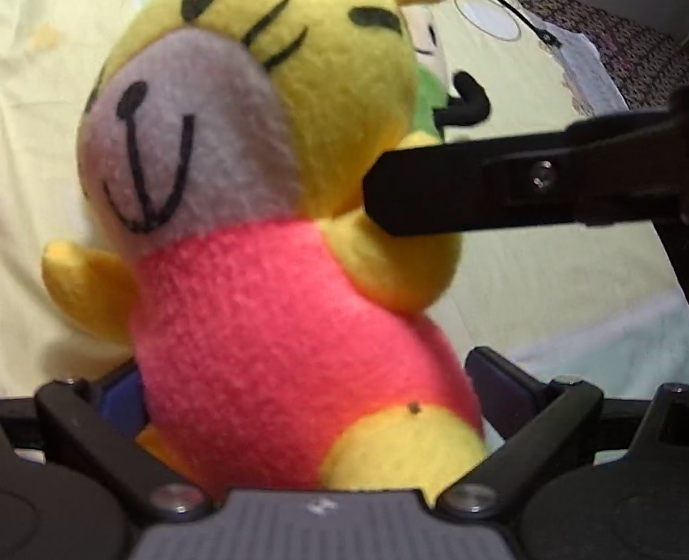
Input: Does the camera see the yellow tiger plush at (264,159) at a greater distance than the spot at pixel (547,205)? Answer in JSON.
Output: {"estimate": true}
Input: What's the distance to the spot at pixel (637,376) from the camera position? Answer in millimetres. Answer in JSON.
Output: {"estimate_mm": 270}
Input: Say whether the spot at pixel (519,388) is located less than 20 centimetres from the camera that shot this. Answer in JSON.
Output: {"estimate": true}
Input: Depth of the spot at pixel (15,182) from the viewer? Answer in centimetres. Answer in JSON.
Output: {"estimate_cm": 19.2}
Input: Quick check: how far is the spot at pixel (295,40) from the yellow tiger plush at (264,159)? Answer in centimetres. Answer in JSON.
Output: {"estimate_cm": 2.6}
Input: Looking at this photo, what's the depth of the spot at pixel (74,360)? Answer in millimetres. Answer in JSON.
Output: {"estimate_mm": 176}
